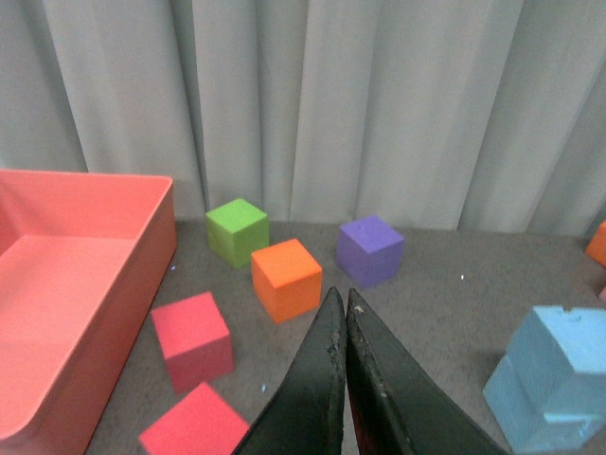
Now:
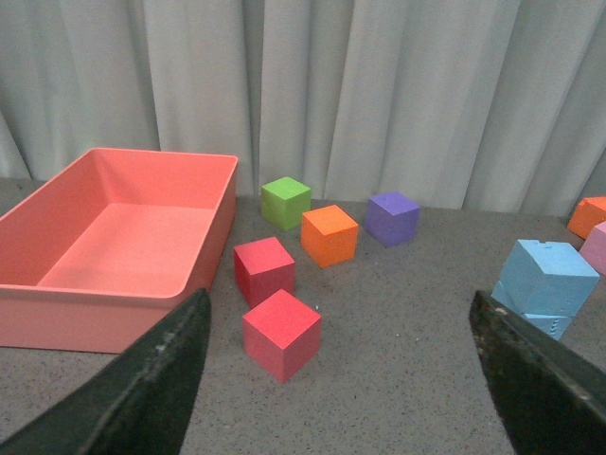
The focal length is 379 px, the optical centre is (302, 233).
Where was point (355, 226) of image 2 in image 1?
[318, 270]
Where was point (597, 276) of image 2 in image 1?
out of view
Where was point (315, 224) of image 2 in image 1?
[266, 270]
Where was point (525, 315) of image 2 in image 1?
[544, 416]
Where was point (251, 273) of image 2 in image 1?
[167, 355]
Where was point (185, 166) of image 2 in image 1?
[108, 189]
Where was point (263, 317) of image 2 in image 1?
[169, 435]
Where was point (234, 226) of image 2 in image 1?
[174, 262]
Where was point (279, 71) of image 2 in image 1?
[220, 67]
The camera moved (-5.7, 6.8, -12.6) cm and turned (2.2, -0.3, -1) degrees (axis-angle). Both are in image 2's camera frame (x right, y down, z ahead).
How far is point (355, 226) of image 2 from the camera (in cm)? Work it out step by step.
In image 1: (318, 270)
Lens distortion: small
Corrected for the turn = (318, 270) rotated by (-2.2, 0.3, 1) degrees = (319, 285)
Parallax in y = 285 - 226 = 59 px
Pixels from centre = 285 - 233 = 52 px
Depth = (focal length * move down - pixels from centre * move ahead) / parallax = (379 * 6.8 - 52 * (-12.6)) / 59 = (2577.2 - (-655.2)) / 59 = 3232.4 / 59 = 54.8 cm
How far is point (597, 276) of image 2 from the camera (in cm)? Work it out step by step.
In image 1: out of view, so can't triangulate
Depth: about 38.5 cm
